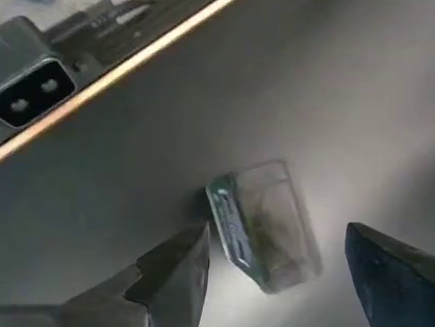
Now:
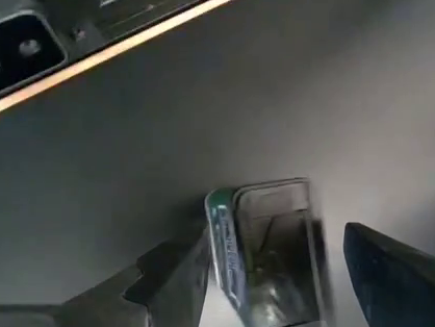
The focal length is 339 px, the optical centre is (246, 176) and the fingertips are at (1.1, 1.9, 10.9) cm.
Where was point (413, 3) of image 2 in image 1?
[358, 0]
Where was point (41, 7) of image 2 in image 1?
[58, 54]
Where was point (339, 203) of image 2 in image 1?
[315, 175]
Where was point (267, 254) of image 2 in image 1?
[262, 219]
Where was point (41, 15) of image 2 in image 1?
[58, 60]
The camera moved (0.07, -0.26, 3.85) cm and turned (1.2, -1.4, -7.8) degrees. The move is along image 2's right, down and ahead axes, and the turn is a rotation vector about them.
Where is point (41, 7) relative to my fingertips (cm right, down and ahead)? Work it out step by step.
Same point in image 1: (58, 54)
Lens distortion: small
Corrected for the turn = (58, 54) rotated by (-1.2, 1.4, 7.8) degrees = (87, 40)
Shift in x = 87 - 41 = 46 px
Pixels from centre = 87 - 246 = -159 px
Depth = (focal length · move right - pixels from centre · move ahead) / shift = (339 · 0.07 - (-159) · 3.85) / 46 = (23.73 - (-612.15)) / 46 = 635.88 / 46 = 13.8 cm
Right of the camera ≈ -8.5 cm
Down from the camera ≈ -6.9 cm
From the fingertips = (right, down, depth) - fingertips = (-8.5, -6.9, 13.8) - (1.1, 1.9, 10.9) = (-9.6, -8.8, 2.9) cm
Would closing now pinch that exact spot? no
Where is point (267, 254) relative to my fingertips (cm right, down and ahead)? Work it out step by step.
Same point in image 1: (262, 219)
Lens distortion: small
Corrected for the turn = (262, 219) rotated by (-1.2, 1.4, 7.8) degrees = (264, 229)
Shift in y = 229 - 254 = -25 px
Pixels from centre = 229 - 176 = 53 px
Depth = (focal length · move down - pixels from centre · move ahead) / shift = (339 · (-0.26) - 53 · 3.85) / (-25) = (-88.14 - 204.05) / (-25) = -292.19 / (-25) = 11.7 cm
Right of the camera = (x - centre x) · depth / focal length = (267 - 246) · 11.7 / 339 = 0.7 cm
Down from the camera = (y - centre y) · depth / focal length = (254 - 176) · 11.7 / 339 = 2.7 cm
From the fingertips = (right, down, depth) - fingertips = (0.7, 2.7, 11.7) - (1.1, 1.9, 10.9) = (-0.4, 0.8, 0.8) cm
Would closing now pinch that exact spot? maybe
